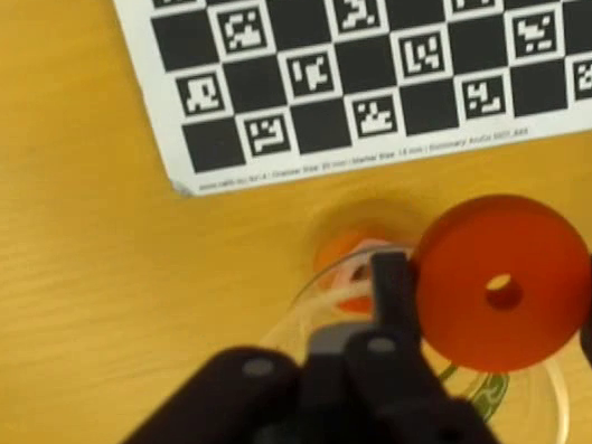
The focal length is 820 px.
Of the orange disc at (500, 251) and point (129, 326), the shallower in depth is the orange disc at (500, 251).
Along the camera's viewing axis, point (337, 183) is 31.6 centimeters out.
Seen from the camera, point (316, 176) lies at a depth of 31.0 centimeters.
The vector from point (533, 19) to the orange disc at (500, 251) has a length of 15.0 centimeters.
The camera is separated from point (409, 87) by 29.2 centimeters.
